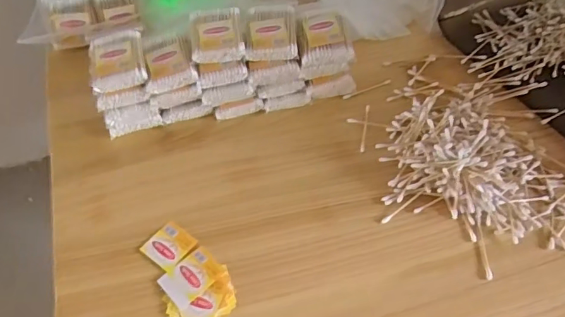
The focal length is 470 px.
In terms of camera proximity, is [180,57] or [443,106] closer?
[180,57]

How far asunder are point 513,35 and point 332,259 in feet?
1.359

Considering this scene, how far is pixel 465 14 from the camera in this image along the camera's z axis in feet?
2.201

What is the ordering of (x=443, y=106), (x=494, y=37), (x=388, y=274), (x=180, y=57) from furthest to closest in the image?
(x=494, y=37) > (x=443, y=106) > (x=180, y=57) > (x=388, y=274)

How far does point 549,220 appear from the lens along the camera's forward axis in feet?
1.650

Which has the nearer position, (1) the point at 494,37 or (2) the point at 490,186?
(2) the point at 490,186

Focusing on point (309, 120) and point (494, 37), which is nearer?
point (309, 120)

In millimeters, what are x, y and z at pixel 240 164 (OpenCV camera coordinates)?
(-47, 7, 526)

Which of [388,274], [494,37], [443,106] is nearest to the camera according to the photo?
[388,274]

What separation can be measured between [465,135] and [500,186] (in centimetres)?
7.1

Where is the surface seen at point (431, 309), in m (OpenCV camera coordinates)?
(0.140, 0.142, 0.445)

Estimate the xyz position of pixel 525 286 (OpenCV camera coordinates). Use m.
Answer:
(0.238, 0.125, 0.465)

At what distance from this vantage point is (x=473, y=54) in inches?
24.97

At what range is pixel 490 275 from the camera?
0.465 metres

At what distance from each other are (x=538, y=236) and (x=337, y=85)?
274 millimetres

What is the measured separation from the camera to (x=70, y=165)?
20.33 inches

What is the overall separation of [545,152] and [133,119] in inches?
18.50

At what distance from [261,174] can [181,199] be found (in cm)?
9.0

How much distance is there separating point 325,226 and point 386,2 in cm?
35.7

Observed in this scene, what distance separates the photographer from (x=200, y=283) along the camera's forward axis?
44.6cm

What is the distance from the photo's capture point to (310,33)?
0.542 metres

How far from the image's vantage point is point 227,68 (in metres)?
0.530

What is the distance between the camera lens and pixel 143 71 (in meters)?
0.515
